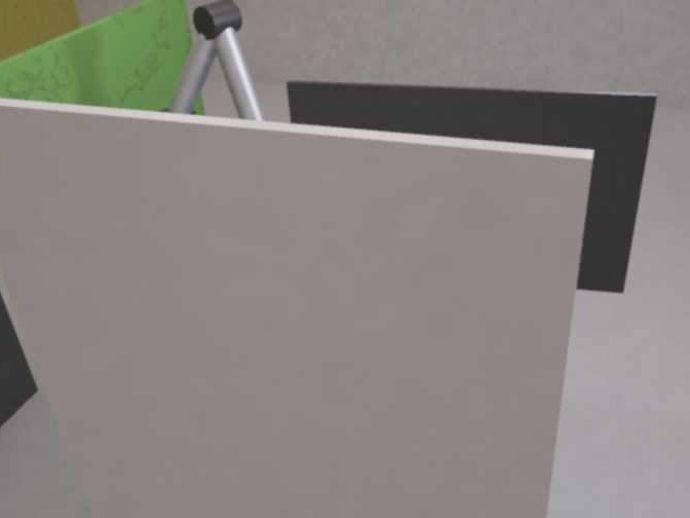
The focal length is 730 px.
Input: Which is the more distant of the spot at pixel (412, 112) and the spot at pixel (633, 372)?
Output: spot at pixel (633, 372)
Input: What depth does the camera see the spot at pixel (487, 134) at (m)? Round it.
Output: 1.00
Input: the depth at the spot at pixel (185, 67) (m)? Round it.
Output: 1.22
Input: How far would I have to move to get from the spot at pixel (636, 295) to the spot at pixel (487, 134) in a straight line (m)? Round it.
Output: 2.02
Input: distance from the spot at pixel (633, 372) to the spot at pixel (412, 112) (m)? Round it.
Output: 1.74
